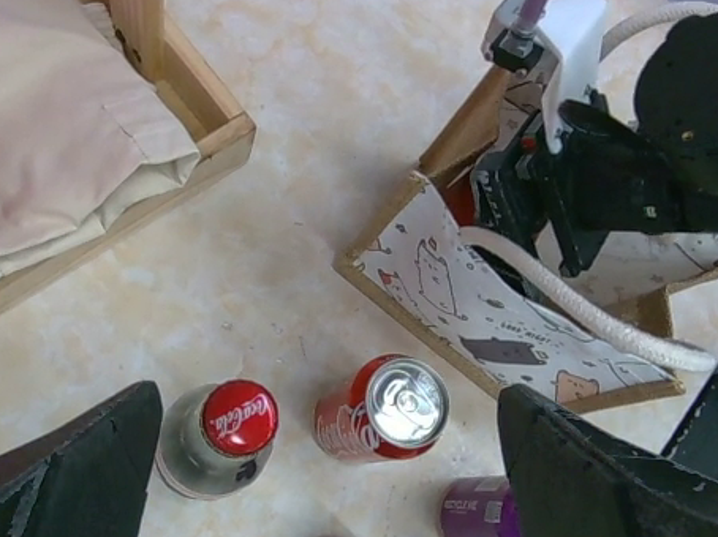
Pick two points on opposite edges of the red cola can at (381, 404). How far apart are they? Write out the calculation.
True size: about 6.2 cm
Edge pixels: (381, 357), (381, 460)
Apparent size = 460 - 357 = 103 px
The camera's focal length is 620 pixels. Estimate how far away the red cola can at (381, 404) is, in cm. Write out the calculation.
Depth = focal length * true size / apparent size = 620 * 6.2 / 103 = 37.3 cm
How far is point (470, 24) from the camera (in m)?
0.61
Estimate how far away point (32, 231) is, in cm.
37.7
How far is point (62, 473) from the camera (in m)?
0.10
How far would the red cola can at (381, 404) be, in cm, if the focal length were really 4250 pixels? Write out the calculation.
Depth = focal length * true size / apparent size = 4250 * 6.2 / 103 = 255.8 cm
